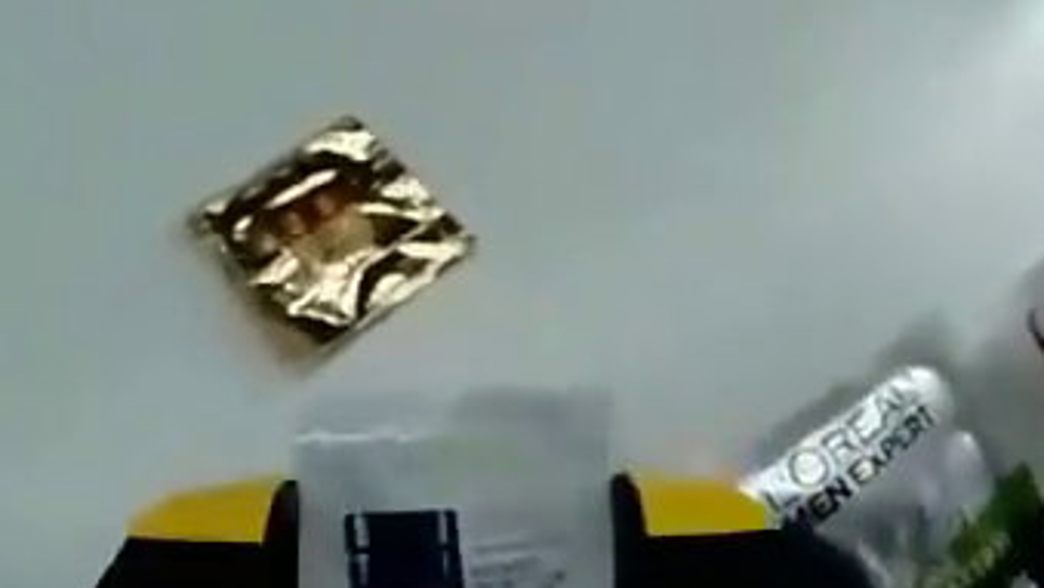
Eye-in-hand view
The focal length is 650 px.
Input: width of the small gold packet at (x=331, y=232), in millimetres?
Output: Somewhere near 60 millimetres.
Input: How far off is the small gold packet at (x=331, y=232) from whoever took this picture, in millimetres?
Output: Depth: 188 millimetres.
